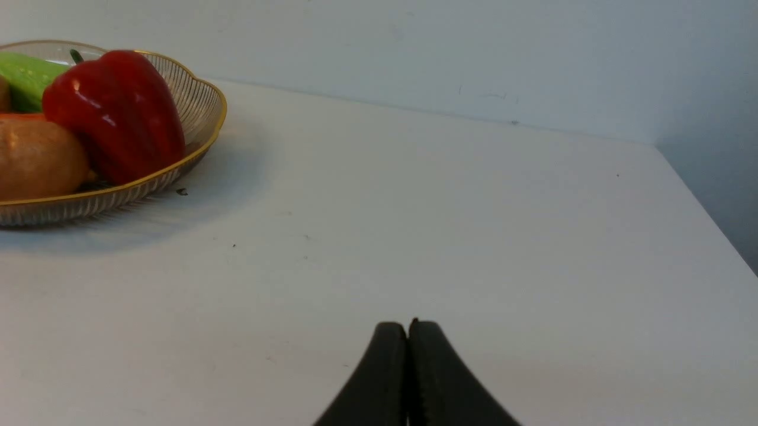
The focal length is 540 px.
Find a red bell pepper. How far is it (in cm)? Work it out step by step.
Position in the image: (106, 99)
Edges: (77, 134), (170, 93)
Size in pixels = sqrt((170 - 77)^2 + (134 - 93)^2) = 102 px
Real size ≈ 6.5 cm
Distance from the camera = focal length * real size / size in pixels = 540 * 6.5 / 102 = 34.4 cm
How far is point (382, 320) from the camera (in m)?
0.32
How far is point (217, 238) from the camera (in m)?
0.36
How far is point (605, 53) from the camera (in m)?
0.54
